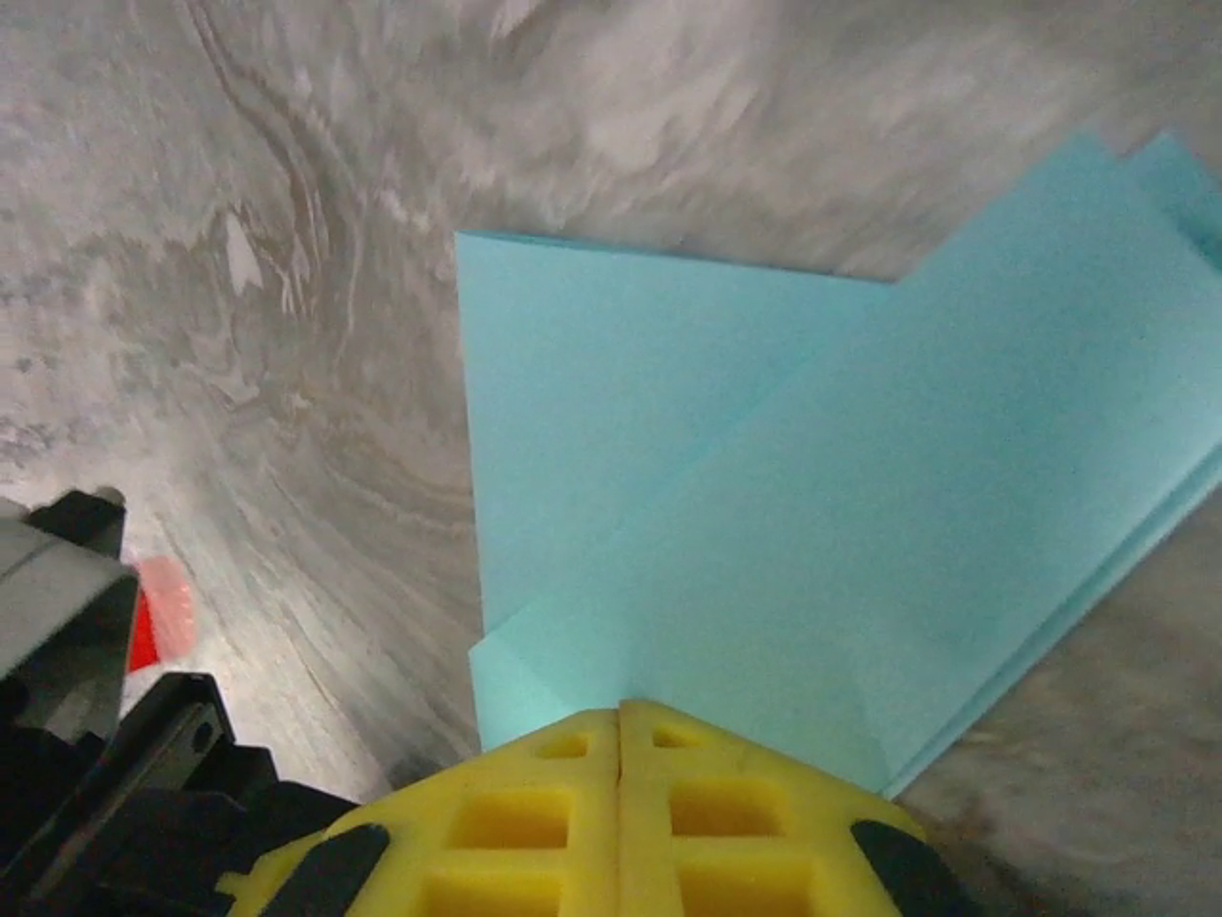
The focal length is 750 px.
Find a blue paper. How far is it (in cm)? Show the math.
Position in the image: (837, 587)
Endpoints: (772, 396), (1016, 678)
Apparent size = √((1016 − 772)² + (678 − 396)²) = 373 px
Actual size ≈ 3.0 cm
Depth = focal length × actual size / apparent size = 750 × 3.0 / 373 = 6.0 cm
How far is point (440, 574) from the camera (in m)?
0.128
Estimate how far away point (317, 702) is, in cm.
20.8
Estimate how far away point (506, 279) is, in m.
0.092
